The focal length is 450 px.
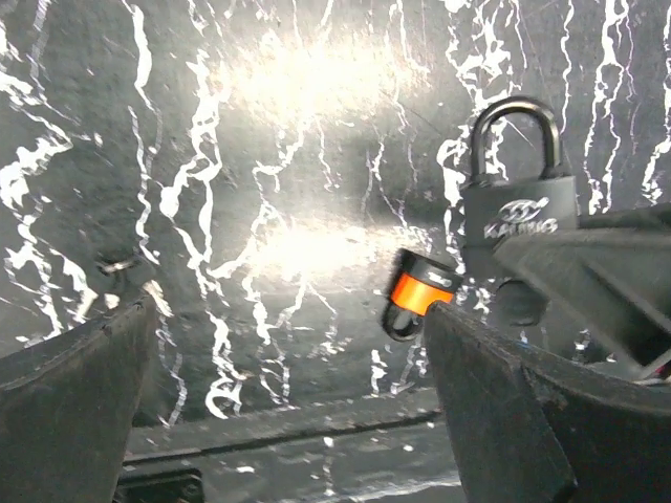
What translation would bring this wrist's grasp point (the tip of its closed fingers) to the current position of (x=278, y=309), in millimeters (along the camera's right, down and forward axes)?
(-30, 27, 212)

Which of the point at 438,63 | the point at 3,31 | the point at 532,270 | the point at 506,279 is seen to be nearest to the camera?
the point at 532,270

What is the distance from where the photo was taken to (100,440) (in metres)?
0.10

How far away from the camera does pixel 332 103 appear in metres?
0.33

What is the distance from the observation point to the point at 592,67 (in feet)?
1.24

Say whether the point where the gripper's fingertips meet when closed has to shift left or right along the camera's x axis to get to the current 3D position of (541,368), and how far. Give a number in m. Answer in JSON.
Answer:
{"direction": "right", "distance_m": 0.056}

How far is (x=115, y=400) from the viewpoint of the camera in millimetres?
113

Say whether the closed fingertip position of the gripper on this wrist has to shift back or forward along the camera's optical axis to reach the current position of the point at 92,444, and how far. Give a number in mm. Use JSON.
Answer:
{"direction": "back", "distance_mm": 49}

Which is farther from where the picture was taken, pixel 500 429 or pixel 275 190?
pixel 275 190

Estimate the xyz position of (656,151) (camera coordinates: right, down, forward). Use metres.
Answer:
(0.273, -0.085, 0.410)

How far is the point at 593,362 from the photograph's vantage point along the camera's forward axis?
1.480 feet

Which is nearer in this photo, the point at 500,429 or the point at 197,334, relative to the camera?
the point at 500,429

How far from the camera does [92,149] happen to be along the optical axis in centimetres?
30.0

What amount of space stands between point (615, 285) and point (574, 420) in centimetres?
16.1

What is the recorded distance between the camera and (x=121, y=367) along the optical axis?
0.12 metres

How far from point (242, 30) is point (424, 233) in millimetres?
204

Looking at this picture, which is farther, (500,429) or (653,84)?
(653,84)

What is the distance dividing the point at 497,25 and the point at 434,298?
211 mm

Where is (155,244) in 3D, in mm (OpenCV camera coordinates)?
(-133, -5, 326)

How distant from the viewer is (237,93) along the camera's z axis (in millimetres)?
316

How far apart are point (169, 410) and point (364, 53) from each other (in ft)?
1.04

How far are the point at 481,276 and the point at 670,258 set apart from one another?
7.8cm

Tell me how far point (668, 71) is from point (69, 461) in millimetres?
486

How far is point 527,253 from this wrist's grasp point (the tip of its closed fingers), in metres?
0.13

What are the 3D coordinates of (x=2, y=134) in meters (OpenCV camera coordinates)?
(-0.224, -0.079, 0.284)

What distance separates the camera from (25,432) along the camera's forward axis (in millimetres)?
74

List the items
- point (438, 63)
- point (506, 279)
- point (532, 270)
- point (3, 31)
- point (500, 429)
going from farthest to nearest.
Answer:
point (438, 63), point (3, 31), point (506, 279), point (532, 270), point (500, 429)
